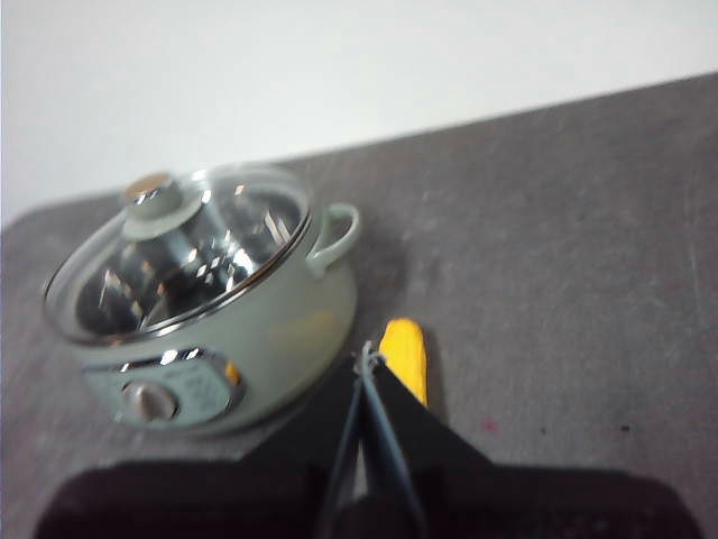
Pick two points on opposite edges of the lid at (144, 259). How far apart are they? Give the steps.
Real size ≈ 23.1 cm
Edge pixels: (46, 310), (298, 181)
Size in pixels = √((298 − 46)² + (310 − 181)²) = 283 px
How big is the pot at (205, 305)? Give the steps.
Real size ≈ 26.3 cm
Edge pixels: (47, 290), (354, 304)
Size in pixels = √((354 − 47)² + (304 − 290)²) = 307 px
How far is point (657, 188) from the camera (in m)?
0.518
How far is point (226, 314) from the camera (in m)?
0.353
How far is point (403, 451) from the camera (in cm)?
8.2
